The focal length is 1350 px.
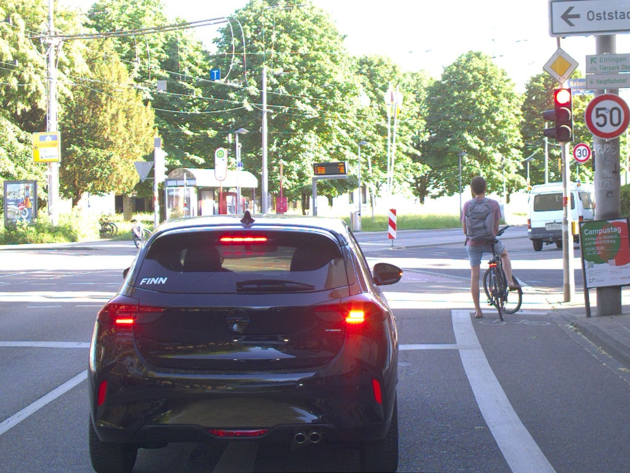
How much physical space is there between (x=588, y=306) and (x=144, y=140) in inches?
1802

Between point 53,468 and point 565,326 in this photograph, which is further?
point 565,326

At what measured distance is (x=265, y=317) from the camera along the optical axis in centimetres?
695

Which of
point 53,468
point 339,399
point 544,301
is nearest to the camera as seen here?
point 339,399

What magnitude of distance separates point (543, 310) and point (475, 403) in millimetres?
9691

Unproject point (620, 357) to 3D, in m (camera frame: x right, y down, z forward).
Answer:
(3.05, 1.20, 13.46)

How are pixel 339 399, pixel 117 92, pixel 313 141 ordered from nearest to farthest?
pixel 339 399 < pixel 117 92 < pixel 313 141

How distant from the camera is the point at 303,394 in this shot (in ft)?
22.8

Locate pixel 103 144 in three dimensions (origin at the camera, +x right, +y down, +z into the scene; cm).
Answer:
(-994, -429, 6350)

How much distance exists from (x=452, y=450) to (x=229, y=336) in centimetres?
213

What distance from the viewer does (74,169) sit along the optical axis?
64866mm

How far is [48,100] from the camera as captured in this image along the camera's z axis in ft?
214

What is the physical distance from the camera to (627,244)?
3817 cm

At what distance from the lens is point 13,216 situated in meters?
61.9

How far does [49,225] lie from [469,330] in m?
41.7

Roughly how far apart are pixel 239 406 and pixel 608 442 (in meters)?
2.88

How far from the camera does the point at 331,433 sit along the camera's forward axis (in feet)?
22.6

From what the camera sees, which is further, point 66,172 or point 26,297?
point 66,172

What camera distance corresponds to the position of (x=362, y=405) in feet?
23.0

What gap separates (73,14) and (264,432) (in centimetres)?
5624

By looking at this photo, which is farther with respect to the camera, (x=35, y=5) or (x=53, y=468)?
(x=35, y=5)

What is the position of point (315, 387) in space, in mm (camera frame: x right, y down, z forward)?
(5, 763, 6886)

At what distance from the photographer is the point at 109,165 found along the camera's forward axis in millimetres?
63322
